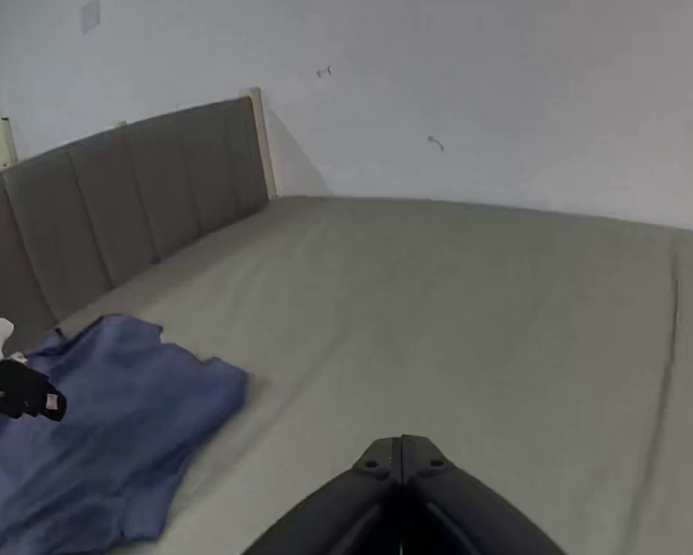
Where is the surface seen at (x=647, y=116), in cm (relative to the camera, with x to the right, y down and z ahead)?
(69.3, -38.7, 68.5)

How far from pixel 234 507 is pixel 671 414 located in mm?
483

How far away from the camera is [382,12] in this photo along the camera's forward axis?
89.6 cm

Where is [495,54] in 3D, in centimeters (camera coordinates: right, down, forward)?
(35.0, -55.0, 81.2)

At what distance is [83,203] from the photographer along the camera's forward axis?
76.2 cm

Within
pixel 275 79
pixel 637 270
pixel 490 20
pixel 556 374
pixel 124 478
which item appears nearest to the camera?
pixel 124 478

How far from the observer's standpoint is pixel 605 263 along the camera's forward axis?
0.64m

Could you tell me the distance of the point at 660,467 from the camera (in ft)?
0.90

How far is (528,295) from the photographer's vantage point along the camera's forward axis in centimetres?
58.5

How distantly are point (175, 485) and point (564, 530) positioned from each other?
1.262 ft

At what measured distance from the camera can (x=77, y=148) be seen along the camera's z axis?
72.4cm

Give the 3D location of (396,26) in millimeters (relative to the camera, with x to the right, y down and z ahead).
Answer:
(114, -664, 898)

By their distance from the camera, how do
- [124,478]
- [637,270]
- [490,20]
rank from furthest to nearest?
[490,20]
[637,270]
[124,478]

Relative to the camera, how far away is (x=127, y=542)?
0.30 metres

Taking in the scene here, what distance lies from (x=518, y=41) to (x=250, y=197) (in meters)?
0.91

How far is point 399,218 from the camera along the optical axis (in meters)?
0.98

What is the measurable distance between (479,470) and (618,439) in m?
0.16

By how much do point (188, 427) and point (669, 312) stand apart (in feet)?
2.35

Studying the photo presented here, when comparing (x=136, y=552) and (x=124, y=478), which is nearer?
(x=136, y=552)

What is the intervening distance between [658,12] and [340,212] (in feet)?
3.20

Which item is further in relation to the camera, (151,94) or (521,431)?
(151,94)

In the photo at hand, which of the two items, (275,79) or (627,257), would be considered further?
(275,79)

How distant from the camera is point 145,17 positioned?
1.31 m
